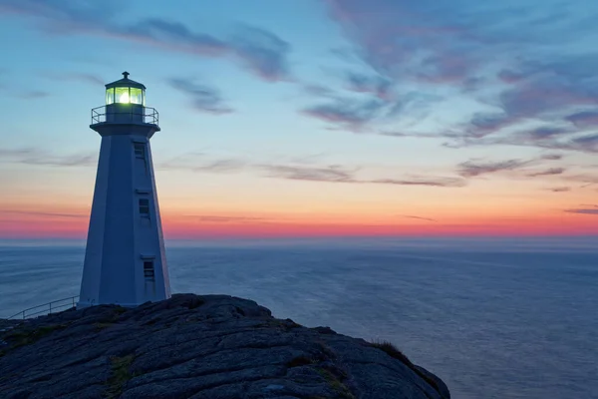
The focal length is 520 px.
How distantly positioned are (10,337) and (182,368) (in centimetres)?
1608

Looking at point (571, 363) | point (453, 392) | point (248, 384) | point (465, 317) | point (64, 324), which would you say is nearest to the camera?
point (248, 384)

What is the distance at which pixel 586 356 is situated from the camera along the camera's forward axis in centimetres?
5322

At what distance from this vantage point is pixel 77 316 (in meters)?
26.9

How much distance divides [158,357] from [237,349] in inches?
89.1

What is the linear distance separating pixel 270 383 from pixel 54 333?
15313mm

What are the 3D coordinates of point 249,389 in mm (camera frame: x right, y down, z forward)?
(-1118, 4304, 11844)

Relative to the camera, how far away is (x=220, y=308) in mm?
22625

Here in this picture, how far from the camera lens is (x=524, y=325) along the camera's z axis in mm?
70562

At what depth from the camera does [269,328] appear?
16703mm

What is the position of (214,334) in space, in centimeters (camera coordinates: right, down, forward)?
(-262, 420, 1623)

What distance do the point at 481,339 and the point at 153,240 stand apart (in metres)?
46.1

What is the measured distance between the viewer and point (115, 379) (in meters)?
14.2

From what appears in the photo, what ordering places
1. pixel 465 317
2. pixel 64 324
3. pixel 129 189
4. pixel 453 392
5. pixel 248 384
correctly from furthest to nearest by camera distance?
pixel 465 317
pixel 453 392
pixel 129 189
pixel 64 324
pixel 248 384

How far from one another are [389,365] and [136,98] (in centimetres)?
2409

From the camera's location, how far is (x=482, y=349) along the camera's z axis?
187 ft

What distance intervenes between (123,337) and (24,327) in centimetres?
1190

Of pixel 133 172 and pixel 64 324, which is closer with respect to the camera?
pixel 64 324

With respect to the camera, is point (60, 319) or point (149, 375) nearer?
point (149, 375)

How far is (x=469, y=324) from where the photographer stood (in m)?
71.7

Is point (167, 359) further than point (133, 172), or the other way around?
point (133, 172)

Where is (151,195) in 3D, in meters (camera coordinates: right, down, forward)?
(-8.73, -0.27, 31.02)

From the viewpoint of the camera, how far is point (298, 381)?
1229 centimetres
